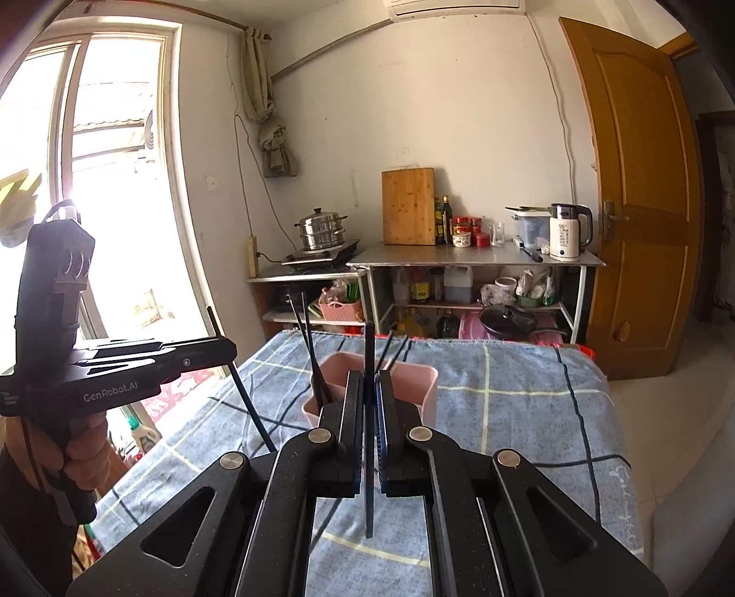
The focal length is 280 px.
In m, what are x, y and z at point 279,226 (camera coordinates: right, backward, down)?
(-0.558, -1.723, -0.531)

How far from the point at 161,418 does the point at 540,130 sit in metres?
2.685

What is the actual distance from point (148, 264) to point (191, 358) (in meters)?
3.932

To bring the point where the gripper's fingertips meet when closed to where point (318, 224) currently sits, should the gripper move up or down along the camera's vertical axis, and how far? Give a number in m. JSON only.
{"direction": "up", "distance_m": 0.476}

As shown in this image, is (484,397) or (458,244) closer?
(484,397)

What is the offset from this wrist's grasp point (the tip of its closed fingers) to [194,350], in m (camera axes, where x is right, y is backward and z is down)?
(-0.109, -0.024, -0.010)

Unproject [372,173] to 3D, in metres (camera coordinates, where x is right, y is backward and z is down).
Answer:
(0.039, -1.542, -0.800)

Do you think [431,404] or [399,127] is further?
[399,127]

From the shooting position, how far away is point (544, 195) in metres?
1.225

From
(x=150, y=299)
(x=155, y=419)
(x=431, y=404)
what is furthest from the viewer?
(x=150, y=299)

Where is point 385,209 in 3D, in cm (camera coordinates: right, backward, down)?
(11.2, -155.9, -56.9)

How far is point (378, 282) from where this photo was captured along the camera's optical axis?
1.411m

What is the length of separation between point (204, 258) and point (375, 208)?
1.009m

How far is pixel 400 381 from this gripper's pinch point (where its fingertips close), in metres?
0.220

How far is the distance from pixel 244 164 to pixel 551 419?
5.816 feet

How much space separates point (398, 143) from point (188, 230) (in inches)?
48.59

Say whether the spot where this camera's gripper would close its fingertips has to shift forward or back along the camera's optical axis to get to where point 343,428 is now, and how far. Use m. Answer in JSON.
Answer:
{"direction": "back", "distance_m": 0.044}

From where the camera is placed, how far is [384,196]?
5.038 feet

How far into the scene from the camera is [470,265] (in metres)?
1.116

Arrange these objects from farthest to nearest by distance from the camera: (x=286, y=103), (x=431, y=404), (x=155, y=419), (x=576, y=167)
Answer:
(x=286, y=103), (x=155, y=419), (x=576, y=167), (x=431, y=404)

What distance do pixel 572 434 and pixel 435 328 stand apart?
1.401 meters

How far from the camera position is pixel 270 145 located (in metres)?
1.505

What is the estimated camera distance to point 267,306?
1.667 m

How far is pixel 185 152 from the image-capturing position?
104.2 cm

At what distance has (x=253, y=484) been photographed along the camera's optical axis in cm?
6.3

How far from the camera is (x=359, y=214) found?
5.486ft

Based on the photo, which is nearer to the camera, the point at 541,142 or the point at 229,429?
the point at 229,429
